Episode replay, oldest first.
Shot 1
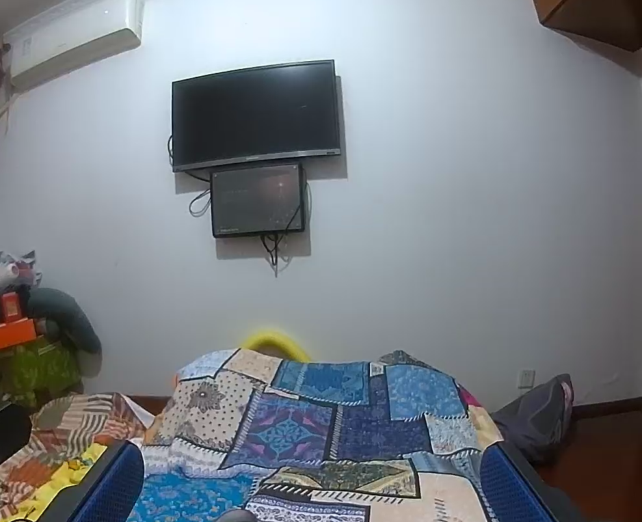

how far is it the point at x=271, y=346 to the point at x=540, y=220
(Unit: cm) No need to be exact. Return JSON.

{"estimate_cm": 135}

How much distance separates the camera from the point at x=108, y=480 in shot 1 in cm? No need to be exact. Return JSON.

{"estimate_cm": 8}

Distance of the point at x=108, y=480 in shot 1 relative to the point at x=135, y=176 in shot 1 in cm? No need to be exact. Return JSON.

{"estimate_cm": 190}

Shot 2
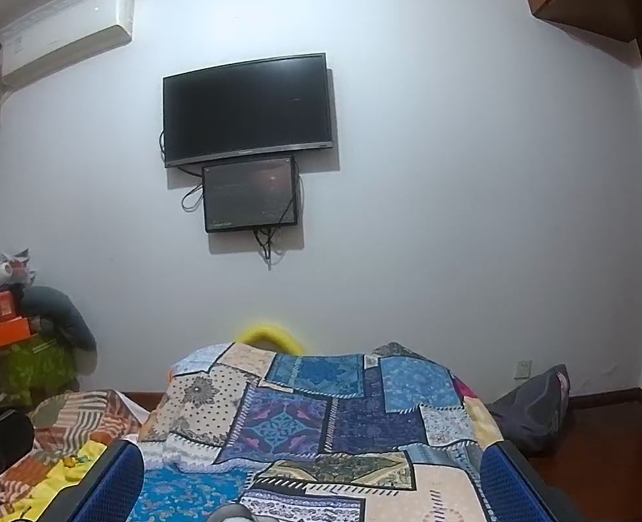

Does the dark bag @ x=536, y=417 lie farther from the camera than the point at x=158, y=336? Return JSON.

{"estimate": false}

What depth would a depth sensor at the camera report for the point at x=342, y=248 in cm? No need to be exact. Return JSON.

{"estimate_cm": 170}

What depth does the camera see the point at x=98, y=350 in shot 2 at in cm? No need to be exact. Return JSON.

{"estimate_cm": 178}

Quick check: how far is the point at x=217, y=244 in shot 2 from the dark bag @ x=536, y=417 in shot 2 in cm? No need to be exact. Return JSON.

{"estimate_cm": 154}

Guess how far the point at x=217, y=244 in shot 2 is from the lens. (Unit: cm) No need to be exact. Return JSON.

{"estimate_cm": 172}

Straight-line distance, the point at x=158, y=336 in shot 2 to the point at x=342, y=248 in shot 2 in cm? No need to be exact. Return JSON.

{"estimate_cm": 94}

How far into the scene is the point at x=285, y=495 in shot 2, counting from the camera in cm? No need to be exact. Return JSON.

{"estimate_cm": 48}

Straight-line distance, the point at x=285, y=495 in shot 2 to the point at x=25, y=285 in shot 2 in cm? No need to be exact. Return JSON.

{"estimate_cm": 169}

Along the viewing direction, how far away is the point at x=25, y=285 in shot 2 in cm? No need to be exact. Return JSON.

{"estimate_cm": 151}

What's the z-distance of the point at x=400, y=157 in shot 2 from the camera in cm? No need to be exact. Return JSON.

{"estimate_cm": 165}

